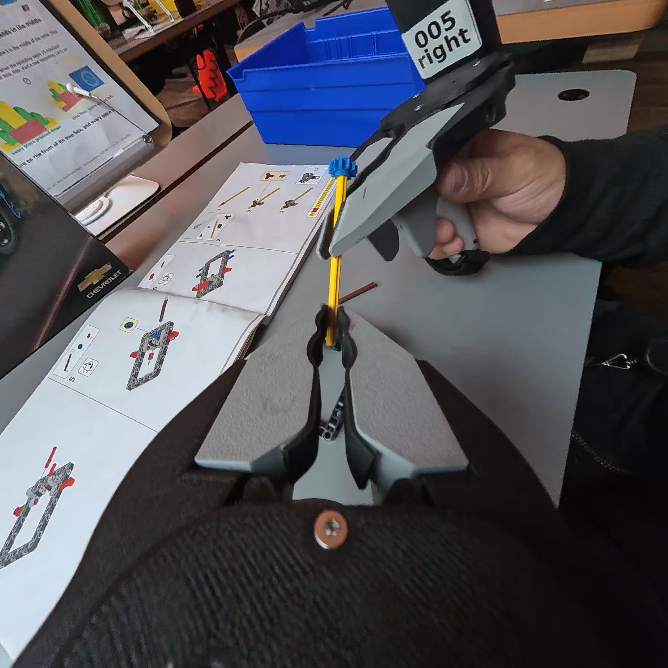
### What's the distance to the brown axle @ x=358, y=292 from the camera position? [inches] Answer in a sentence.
The brown axle @ x=358, y=292 sits 10.4 in from the camera.

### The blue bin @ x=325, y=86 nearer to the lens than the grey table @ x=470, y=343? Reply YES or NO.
NO

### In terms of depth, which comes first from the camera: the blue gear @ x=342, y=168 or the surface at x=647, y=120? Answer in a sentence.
Comparing how far the blue gear @ x=342, y=168 and the surface at x=647, y=120 are from the camera, the nearer is the blue gear @ x=342, y=168.

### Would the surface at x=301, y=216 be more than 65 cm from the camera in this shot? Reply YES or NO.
NO

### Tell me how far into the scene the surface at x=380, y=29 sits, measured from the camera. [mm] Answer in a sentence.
Measured from the camera, the surface at x=380, y=29 is 447 mm away.

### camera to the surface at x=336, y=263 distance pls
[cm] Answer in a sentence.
The camera sees the surface at x=336, y=263 at a depth of 14.0 cm.

